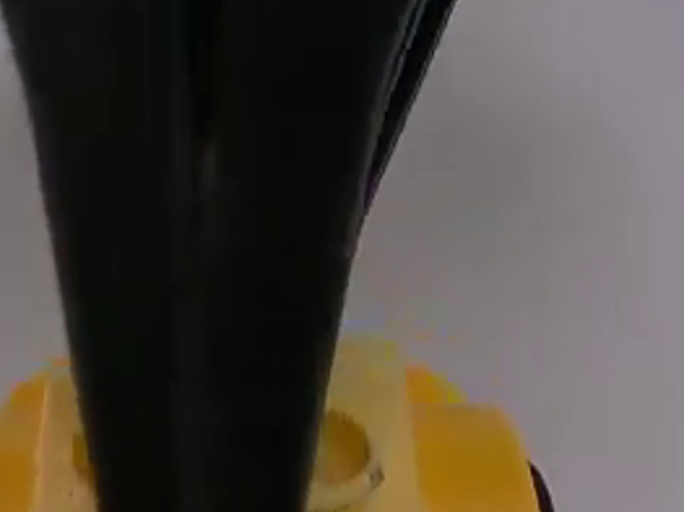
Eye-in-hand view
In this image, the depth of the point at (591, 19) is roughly 189 mm.
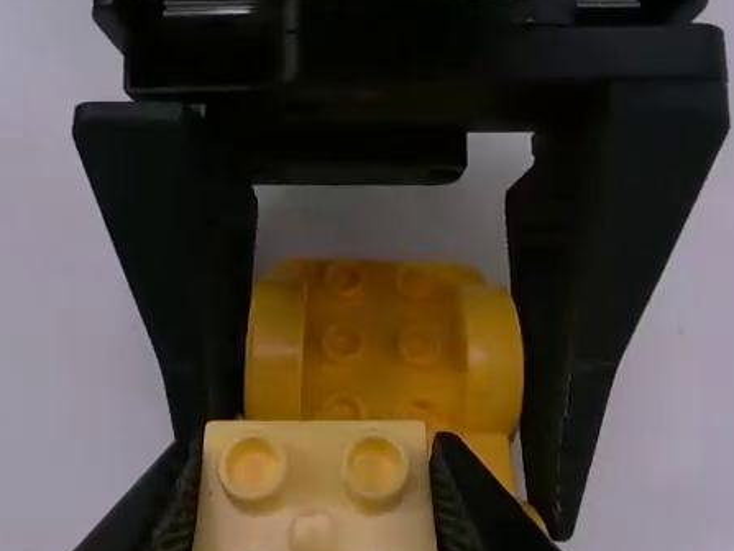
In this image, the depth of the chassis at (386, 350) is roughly 134 mm.
